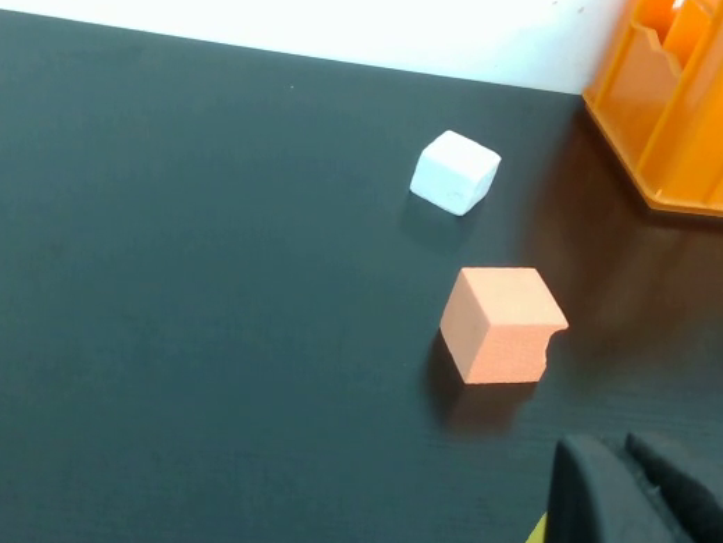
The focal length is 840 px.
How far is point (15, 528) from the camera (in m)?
0.287
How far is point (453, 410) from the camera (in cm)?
36.4
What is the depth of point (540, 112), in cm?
60.3
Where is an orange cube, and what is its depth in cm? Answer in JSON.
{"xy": [504, 316], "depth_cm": 35.8}
